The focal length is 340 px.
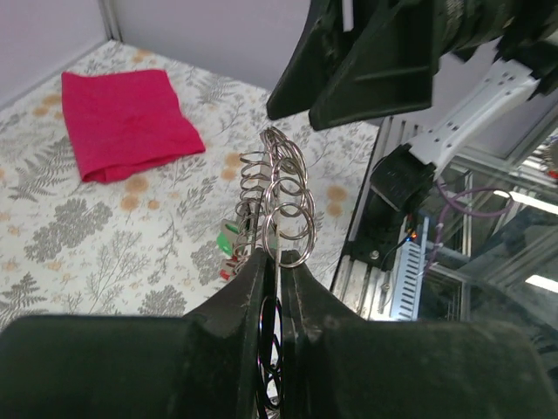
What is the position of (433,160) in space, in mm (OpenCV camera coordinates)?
(214, -76, 473)

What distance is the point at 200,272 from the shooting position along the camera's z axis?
19.76 inches

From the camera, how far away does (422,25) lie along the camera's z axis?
0.193 meters

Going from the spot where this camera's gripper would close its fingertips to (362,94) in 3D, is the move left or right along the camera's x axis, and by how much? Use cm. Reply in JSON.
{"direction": "right", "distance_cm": 5.2}

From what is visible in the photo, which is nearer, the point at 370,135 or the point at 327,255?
the point at 327,255

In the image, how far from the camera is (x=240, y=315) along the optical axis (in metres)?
0.075

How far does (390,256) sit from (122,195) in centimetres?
45.5

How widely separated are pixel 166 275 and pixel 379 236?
34.5 cm

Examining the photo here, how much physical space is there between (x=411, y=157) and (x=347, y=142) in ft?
0.813

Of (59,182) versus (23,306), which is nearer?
(23,306)

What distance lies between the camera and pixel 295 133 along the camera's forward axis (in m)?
0.716

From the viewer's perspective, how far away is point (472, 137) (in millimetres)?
484

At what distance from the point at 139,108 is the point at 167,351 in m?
0.736

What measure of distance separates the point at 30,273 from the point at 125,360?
55.7 cm

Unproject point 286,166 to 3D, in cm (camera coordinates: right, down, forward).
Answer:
(0.3, -2.4, 17.1)

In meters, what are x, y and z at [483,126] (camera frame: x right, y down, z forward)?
(0.286, -0.124, 0.474)

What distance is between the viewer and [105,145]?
60.2cm

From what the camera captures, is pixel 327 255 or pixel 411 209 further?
pixel 327 255

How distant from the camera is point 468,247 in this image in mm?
599

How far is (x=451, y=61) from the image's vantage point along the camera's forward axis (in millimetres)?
676

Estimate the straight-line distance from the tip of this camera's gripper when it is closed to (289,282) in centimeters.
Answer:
4.7

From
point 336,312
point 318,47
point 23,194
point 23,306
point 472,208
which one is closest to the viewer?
point 336,312

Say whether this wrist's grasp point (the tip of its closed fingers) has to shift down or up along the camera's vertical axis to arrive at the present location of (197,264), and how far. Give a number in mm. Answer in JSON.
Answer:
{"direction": "down", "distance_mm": 56}

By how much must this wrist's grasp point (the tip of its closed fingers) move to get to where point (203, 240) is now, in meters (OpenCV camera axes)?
(-0.119, 0.023, 0.386)

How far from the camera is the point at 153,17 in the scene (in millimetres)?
817

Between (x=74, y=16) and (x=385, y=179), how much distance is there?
786 millimetres

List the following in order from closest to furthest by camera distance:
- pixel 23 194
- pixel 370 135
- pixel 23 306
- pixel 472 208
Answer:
pixel 23 306 < pixel 23 194 < pixel 472 208 < pixel 370 135
